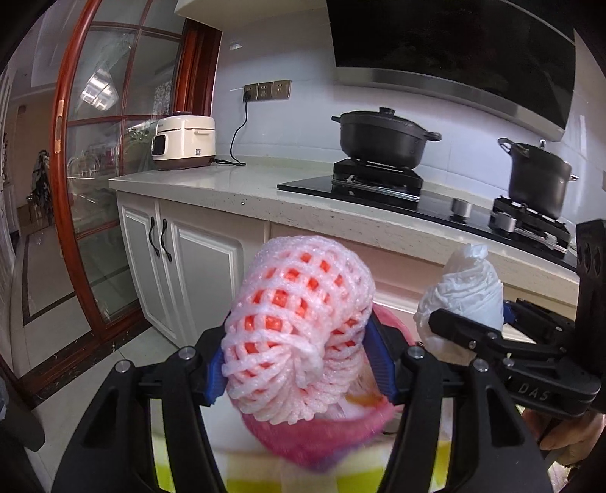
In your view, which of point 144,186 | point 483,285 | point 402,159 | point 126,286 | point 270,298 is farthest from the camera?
point 126,286

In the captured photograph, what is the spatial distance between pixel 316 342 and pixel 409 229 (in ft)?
0.815

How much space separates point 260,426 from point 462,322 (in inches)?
8.14

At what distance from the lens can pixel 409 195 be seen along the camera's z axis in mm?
464

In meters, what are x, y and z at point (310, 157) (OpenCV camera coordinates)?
(0.033, -0.384, 0.920)

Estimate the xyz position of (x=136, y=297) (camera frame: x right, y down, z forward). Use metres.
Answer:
(-0.949, 0.275, 1.078)

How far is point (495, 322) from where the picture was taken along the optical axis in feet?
0.381

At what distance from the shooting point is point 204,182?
0.484 m

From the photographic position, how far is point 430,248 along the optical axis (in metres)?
0.277

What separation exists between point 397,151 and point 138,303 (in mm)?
1396

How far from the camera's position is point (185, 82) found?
899 millimetres

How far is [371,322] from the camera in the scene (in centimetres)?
9.9

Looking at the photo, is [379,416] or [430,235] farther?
[430,235]

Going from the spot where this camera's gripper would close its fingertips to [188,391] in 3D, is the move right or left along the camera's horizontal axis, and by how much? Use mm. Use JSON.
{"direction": "left", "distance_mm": 35}

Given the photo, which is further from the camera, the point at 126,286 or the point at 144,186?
the point at 126,286

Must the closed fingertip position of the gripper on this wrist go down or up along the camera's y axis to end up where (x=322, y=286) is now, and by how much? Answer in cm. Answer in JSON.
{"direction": "up", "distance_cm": 2.0}

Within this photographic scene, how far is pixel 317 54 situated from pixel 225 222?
2.759 ft

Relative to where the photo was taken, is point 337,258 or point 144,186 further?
point 144,186

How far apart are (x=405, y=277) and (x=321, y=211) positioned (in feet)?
0.533

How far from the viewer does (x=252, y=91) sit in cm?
91.1

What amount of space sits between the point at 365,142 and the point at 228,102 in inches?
34.78

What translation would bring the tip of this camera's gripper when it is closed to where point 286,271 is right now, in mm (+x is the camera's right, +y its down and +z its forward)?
(-6, -26, -40)

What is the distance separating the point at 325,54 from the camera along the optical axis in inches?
28.28

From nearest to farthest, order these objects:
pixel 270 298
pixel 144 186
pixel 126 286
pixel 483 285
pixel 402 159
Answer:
pixel 270 298 < pixel 483 285 < pixel 402 159 < pixel 144 186 < pixel 126 286

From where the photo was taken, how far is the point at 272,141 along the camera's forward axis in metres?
0.964

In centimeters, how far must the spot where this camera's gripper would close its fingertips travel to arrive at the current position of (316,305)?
4.7

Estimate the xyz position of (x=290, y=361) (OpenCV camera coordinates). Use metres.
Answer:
(-0.004, 0.042, 0.081)
